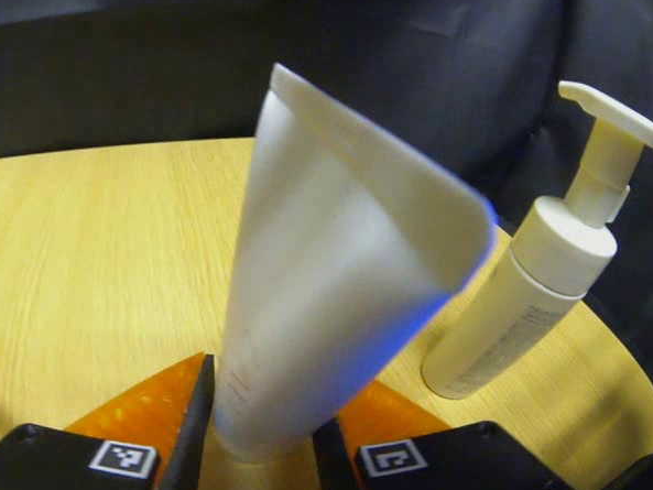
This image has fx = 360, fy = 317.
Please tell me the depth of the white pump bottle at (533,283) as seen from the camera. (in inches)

It's roughly 4.5 inches from the lens.

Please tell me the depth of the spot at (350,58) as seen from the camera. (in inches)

It's roughly 14.5 inches from the lens.

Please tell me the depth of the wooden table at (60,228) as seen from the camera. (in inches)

It's roughly 8.7 inches from the lens.

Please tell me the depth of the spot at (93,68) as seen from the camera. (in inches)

It's roughly 10.0 inches from the lens.

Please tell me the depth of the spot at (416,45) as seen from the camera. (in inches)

It's roughly 15.0 inches from the lens.

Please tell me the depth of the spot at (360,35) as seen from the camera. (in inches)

It's roughly 13.8 inches from the lens.

